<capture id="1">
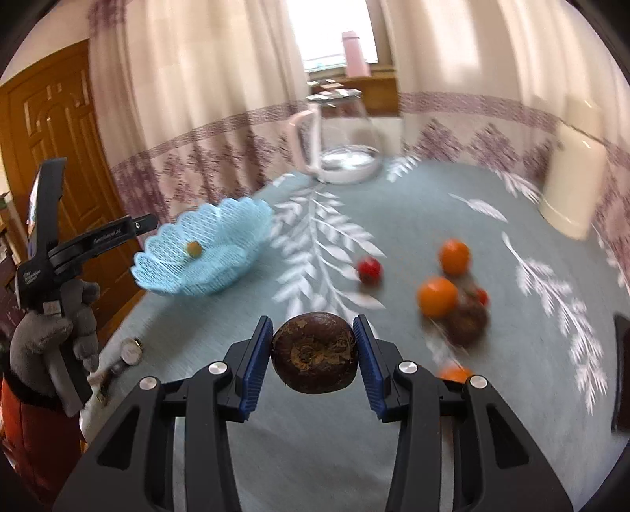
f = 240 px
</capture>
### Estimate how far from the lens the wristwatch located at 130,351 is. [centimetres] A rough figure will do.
22

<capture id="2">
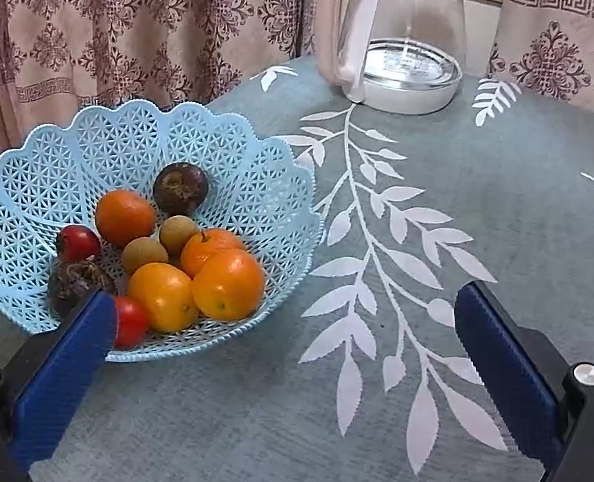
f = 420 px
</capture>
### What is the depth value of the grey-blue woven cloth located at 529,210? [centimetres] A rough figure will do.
33

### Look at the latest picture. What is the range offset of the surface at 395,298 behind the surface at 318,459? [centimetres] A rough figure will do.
8

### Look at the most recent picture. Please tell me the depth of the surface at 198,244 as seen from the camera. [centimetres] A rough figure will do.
24

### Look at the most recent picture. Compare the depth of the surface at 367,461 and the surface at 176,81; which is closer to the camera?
surface at 367,461

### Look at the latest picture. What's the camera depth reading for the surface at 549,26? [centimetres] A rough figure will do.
46

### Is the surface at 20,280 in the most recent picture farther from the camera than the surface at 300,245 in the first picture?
No.

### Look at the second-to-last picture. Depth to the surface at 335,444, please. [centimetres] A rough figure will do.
14

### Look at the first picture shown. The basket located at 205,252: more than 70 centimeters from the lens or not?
No.

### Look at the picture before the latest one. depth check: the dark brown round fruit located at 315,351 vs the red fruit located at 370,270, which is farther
red fruit

